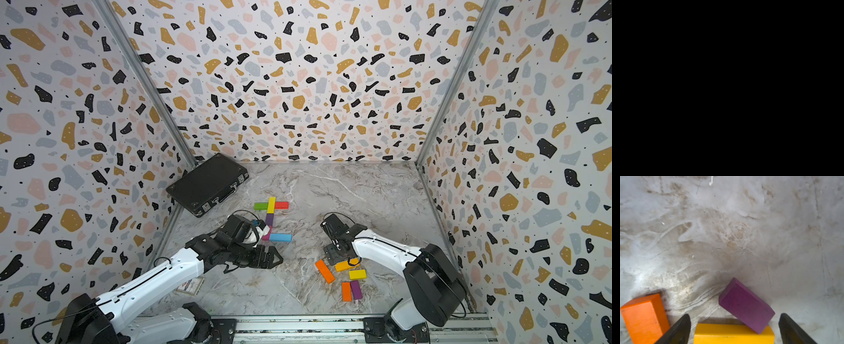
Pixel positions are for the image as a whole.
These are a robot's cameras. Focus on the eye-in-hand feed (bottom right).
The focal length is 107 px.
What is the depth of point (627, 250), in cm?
10.4
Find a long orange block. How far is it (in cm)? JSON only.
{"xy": [644, 320], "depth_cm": 10.1}
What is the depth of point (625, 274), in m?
0.106
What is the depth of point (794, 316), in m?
0.140
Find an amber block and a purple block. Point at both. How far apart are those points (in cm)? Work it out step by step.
Amber block: at (734, 338), depth ≈ 11.7 cm
Purple block: at (746, 305), depth ≈ 11.2 cm
Gap in the image plane ≈ 3.8 cm
Depth gap = 11.7 − 11.2 = 0.5 cm
Distance = √(gap in the image plane² + depth gap²) = √(3.8² + 0.5²) = 3.8 cm
